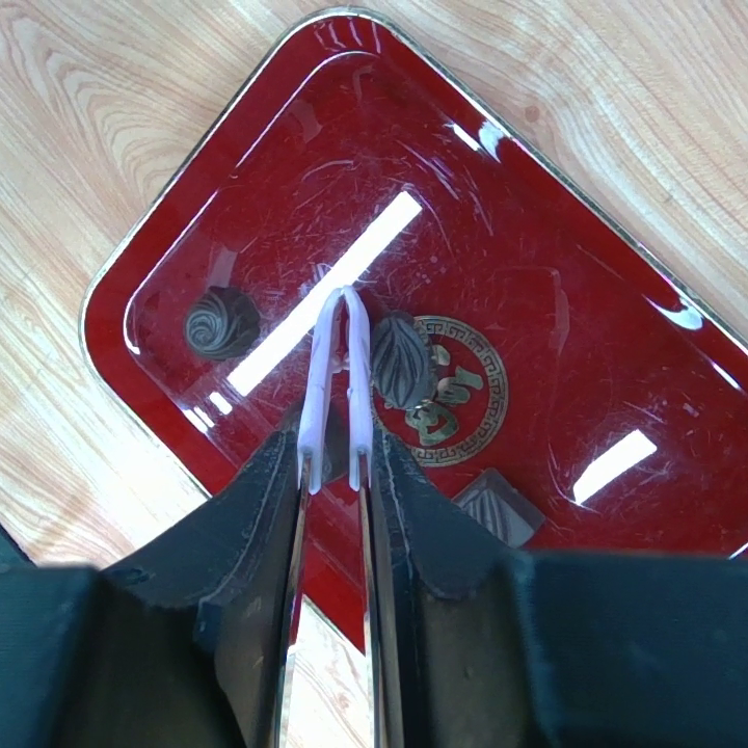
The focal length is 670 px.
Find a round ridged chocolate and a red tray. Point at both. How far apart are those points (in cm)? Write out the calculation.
Round ridged chocolate: pixel (220, 330), depth ~ 24.6 cm
Red tray: pixel (613, 427), depth ~ 22.9 cm
Offset in the image plane ~ 14.1 cm
Depth offset = 24.6 - 22.9 = 1.7 cm
Straight-line distance = sqrt(offset in the image plane**2 + depth offset**2) = sqrt(14.1**2 + 1.7**2) = 14.2 cm
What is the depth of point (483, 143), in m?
0.229
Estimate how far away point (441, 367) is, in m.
0.242
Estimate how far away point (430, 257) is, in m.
0.239
